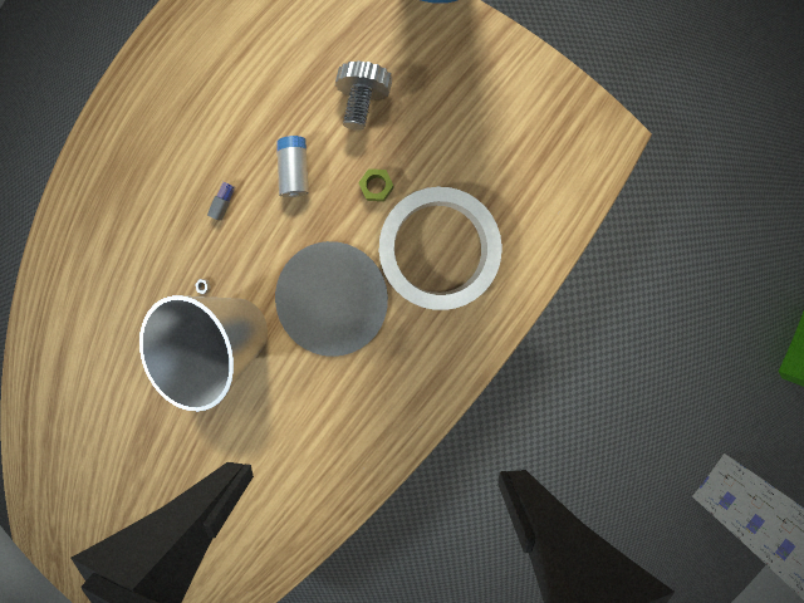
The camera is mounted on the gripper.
The approach depth from the fingertips to the roll of tape at (485, 238) is about 0.197 meters.
To touch the coaster at (331, 298), the robot must shift its gripper 0.054 meters left, 0.029 meters up and 0.212 meters forward.
The scene depth at the battery at (292, 166) is 0.276 meters.
The lateral shift required before the jaws line up with the roll of tape at (485, 238) is 0.077 meters right.
For the fingers to line up with the plug at (221, 201), the hand should shift 0.156 meters left.
Measured from the fingertips, the bolt at (362, 89) is 0.282 meters away.
